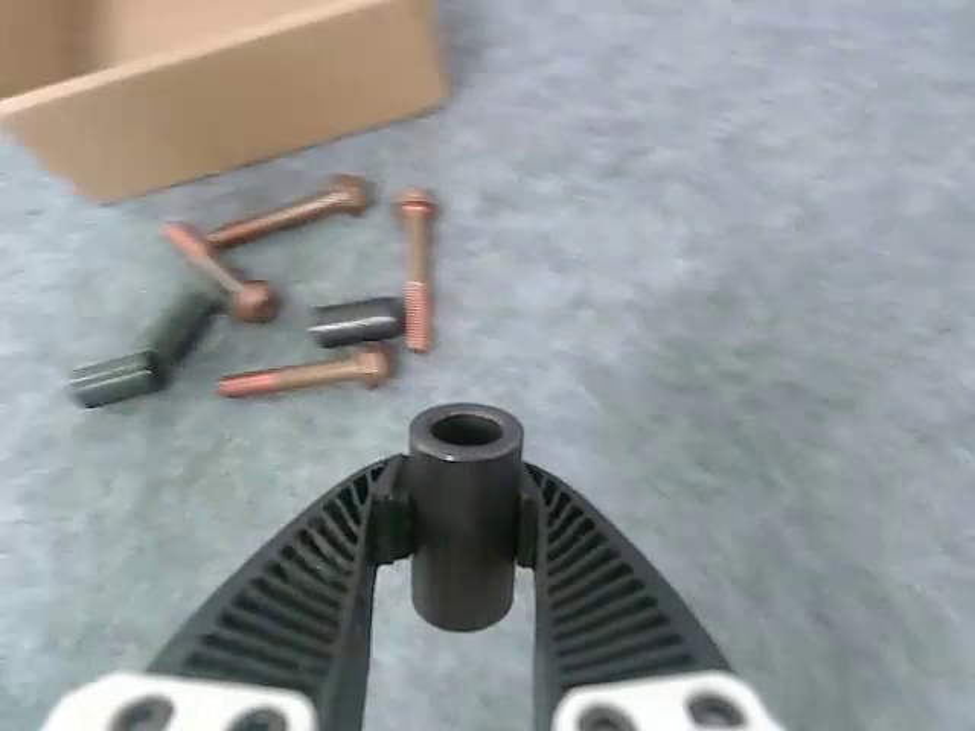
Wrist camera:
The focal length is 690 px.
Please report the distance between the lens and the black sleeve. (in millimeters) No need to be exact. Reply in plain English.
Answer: I'd estimate 123 millimeters.
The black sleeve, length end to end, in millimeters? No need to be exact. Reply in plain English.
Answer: I'd put the black sleeve at 43 millimeters.
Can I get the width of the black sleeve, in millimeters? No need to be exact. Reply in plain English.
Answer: Maybe 19 millimeters.
